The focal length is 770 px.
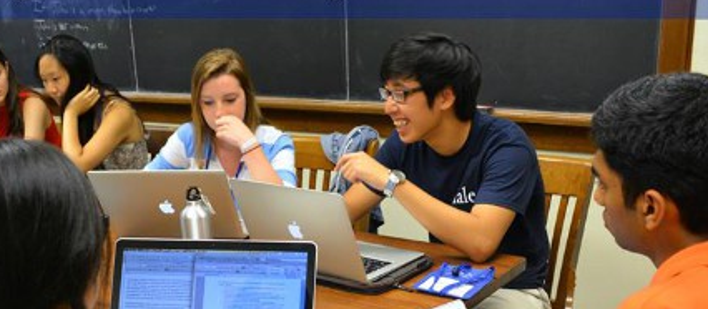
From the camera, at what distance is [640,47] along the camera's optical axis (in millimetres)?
2587

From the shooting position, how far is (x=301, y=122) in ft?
10.8

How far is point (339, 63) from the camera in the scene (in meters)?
3.17

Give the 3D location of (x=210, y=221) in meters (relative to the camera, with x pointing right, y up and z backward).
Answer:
(-0.32, -0.15, -1.69)

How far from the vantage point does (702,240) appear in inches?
43.3

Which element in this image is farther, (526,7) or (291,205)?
(526,7)

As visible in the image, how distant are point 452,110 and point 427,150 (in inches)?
6.3

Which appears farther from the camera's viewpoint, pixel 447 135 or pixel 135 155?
pixel 135 155

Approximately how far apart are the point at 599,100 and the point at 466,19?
56 cm

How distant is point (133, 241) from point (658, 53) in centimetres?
193

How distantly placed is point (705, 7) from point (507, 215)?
1124 millimetres

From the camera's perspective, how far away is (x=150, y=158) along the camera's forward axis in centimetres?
303

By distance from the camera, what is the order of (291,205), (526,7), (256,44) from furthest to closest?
(256,44) > (526,7) > (291,205)

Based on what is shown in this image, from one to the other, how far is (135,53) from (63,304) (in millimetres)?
2930

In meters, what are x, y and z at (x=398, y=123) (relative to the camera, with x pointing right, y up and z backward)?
(0.12, 0.08, -2.04)

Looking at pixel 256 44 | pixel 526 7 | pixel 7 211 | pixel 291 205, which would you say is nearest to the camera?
pixel 7 211

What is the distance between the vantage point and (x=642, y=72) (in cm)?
262

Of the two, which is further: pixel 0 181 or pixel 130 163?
pixel 130 163

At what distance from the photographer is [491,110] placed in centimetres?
285

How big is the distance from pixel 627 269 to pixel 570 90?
0.67 m

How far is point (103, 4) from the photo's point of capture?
12.1 feet

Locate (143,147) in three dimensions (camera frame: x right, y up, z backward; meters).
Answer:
(-0.82, 0.03, -2.97)

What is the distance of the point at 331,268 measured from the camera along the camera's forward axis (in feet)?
5.49
